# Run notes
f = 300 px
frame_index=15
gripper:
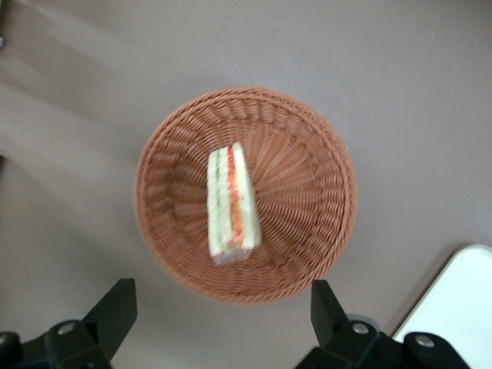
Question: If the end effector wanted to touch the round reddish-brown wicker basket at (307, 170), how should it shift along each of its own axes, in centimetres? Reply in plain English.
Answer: 9.7 cm to the right, 3.5 cm up and 26.2 cm forward in the gripper frame.

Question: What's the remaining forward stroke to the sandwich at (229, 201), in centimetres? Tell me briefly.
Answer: About 19.0 cm, forward only.

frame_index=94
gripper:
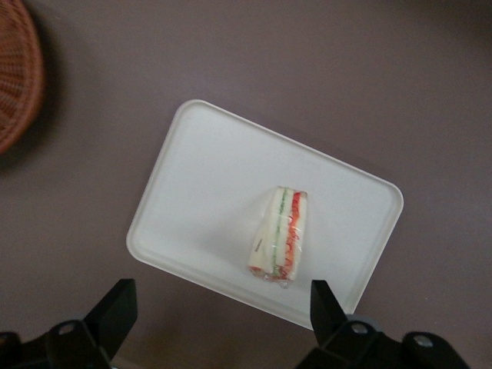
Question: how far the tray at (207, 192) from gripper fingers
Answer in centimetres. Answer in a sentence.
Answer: The tray at (207, 192) is 30.5 cm away.

